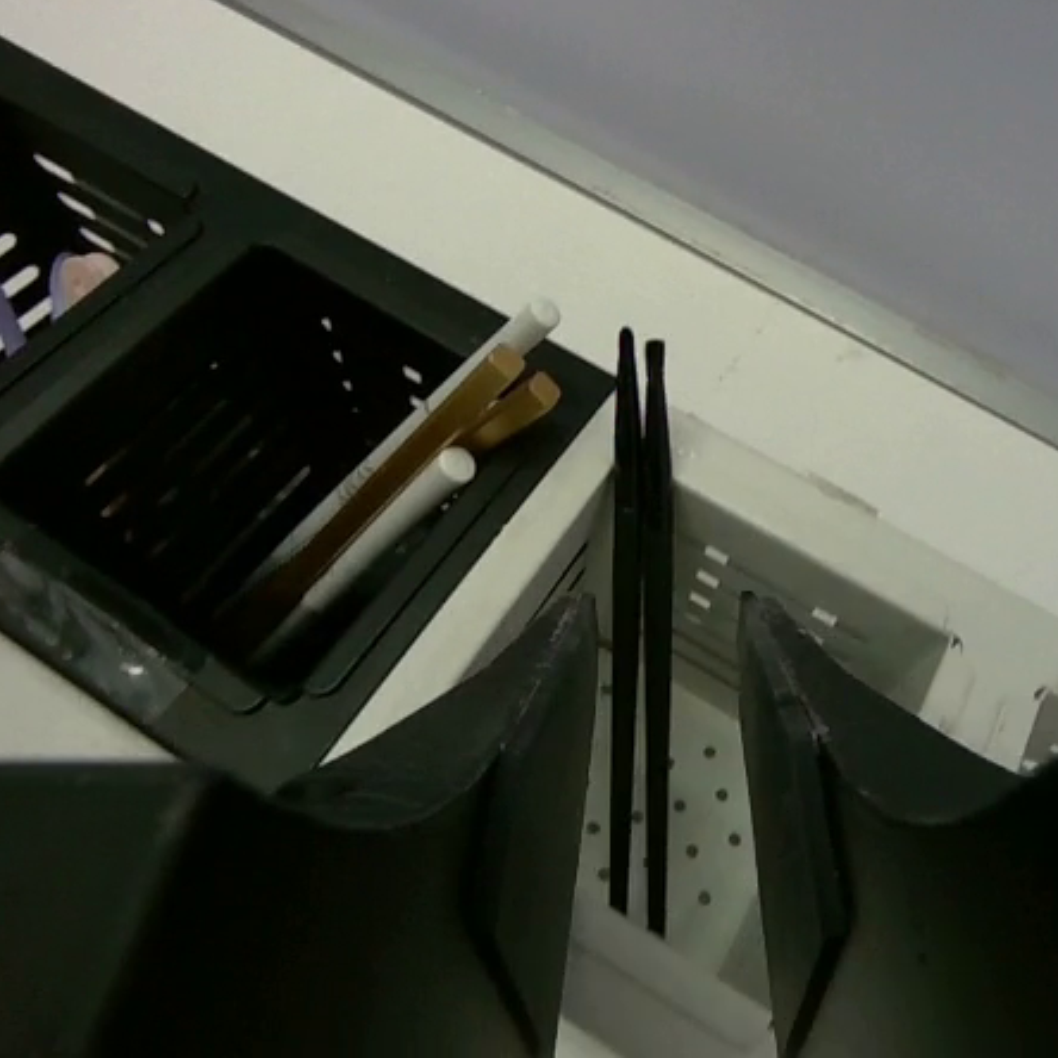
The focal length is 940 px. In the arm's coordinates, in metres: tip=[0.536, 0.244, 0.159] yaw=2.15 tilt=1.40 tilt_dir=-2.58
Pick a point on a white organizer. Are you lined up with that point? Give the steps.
White organizer: pixel (863, 558)
Going straight down, the gripper lands at: (605, 817)
Error right in the picture ~ 0.042 m
Error up in the picture ~ 0.024 m
Picture right, in the arm's axes = (cos(yaw), sin(yaw)) = (cos(2.15), sin(2.15)) = (-0.547, 0.837)
Picture up, in the arm's axes = (-sin(yaw), cos(yaw)) = (-0.837, -0.547)
Move = error right * picture right + error up * picture up = 0.042 * (-0.547, 0.837) + 0.024 * (-0.837, -0.547) = (-0.043, 0.022) m
New position = tip + move = (0.536, 0.244) + (-0.043, 0.022) = (0.493, 0.266) m
Distance to move = sqrt((-0.043)**2 + 0.022**2) = 0.048 m
Lined up (within 0.02 m)? 0.048 >= 0.02, so no
